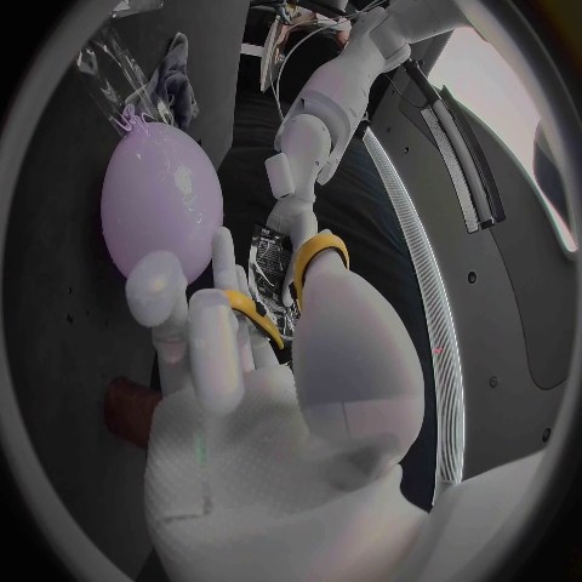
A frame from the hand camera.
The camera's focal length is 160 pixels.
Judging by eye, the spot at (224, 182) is 2.9 ft from the camera.
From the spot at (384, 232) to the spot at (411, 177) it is 2.4 ft.
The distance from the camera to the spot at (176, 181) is 0.4 ft.
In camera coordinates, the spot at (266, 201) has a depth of 3.1 ft.
